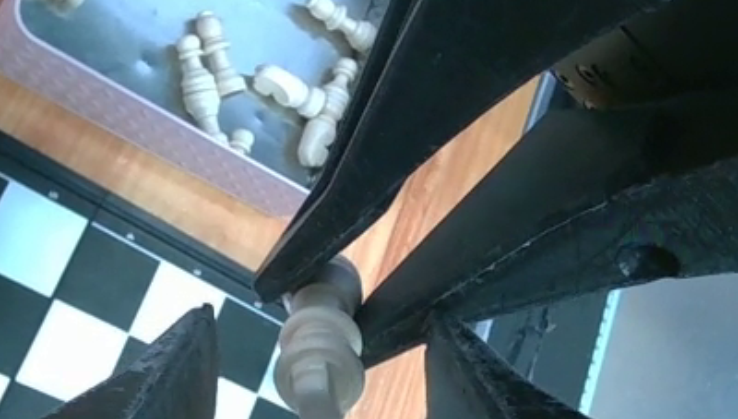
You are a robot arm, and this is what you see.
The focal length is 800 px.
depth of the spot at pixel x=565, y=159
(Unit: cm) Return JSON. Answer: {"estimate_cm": 13.9}
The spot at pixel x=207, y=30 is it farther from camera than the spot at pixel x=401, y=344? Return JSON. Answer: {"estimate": true}
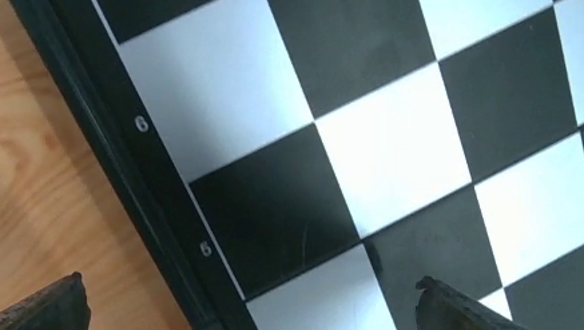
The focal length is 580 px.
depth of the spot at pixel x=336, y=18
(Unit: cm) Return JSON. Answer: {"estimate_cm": 16.0}
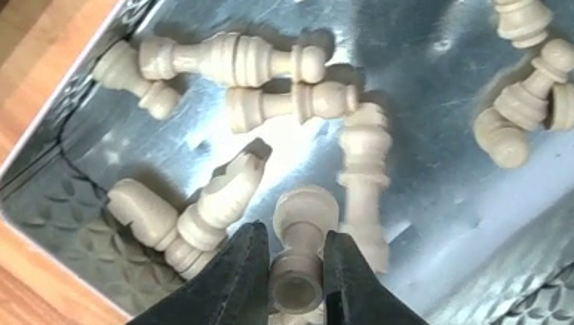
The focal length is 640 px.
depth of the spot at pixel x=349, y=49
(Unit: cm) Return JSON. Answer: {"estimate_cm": 20.8}
